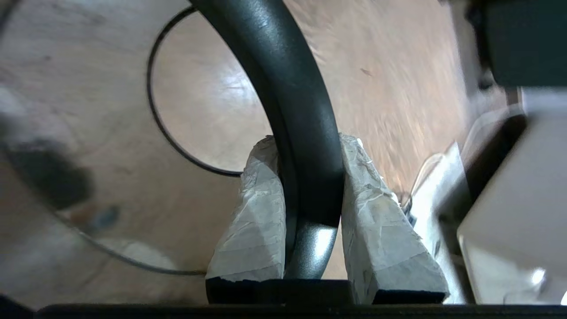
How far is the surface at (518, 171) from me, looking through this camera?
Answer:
112.2 cm
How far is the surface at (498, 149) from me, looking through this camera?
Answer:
134.9 cm
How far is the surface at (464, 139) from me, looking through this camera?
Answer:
120.9 cm
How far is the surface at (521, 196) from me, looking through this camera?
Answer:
104.8 cm
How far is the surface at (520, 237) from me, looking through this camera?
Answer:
96.6 cm
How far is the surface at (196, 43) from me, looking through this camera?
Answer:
66.0 cm
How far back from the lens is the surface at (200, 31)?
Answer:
66.0 cm
